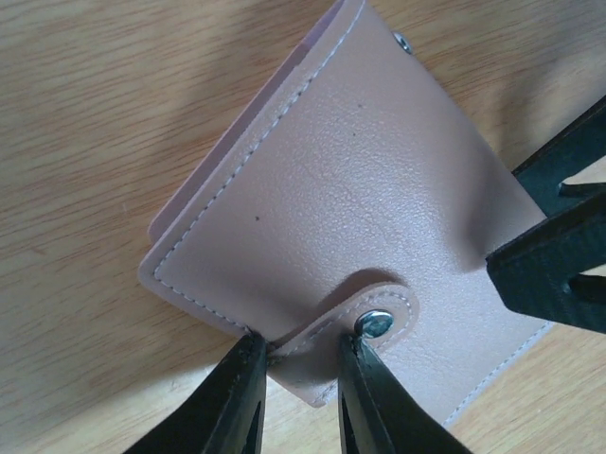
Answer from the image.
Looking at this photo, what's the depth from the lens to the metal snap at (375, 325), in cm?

8.9

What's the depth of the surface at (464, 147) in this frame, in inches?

3.3

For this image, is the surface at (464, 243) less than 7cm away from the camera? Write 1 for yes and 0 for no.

0

